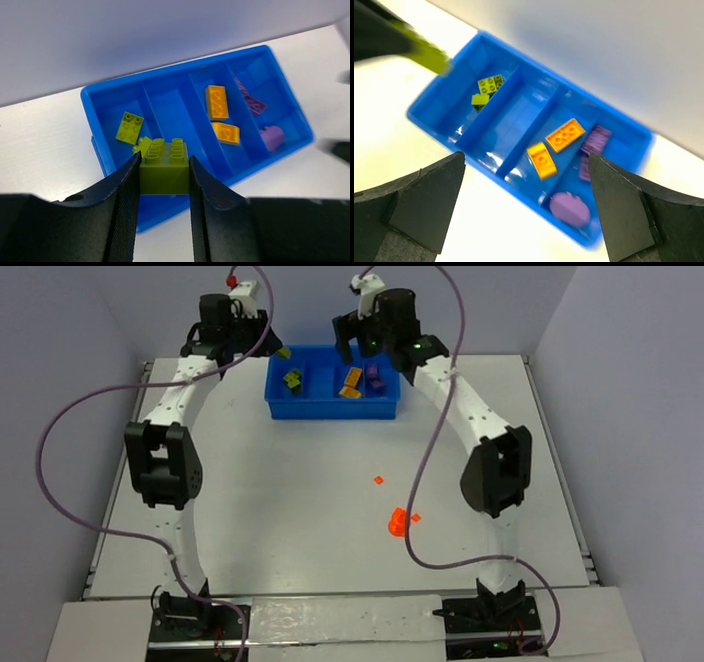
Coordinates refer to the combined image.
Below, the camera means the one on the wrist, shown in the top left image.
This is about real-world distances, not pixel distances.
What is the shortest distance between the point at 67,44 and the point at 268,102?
0.37 m

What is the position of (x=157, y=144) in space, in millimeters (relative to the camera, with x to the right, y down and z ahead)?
(-14, 10, 171)

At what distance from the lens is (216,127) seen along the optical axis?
0.39 metres

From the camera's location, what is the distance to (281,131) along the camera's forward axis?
414 millimetres

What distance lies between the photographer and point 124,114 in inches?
13.62

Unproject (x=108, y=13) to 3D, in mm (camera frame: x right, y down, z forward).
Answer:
(-74, -135, 240)

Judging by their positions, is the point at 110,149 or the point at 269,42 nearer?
the point at 110,149

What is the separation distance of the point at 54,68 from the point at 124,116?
11.8 cm

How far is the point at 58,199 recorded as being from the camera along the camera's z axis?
31.0 cm

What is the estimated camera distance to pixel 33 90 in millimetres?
316

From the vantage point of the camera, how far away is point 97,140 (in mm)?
267

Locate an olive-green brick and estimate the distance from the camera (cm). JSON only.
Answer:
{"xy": [164, 166], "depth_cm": 12.8}

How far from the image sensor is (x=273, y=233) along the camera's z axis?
3.1 centimetres

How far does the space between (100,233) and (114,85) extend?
25.3cm

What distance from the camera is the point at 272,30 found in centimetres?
48.3

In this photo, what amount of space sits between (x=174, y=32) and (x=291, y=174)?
36.3 centimetres

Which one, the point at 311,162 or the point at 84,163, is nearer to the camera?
the point at 84,163

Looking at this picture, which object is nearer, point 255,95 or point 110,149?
point 110,149
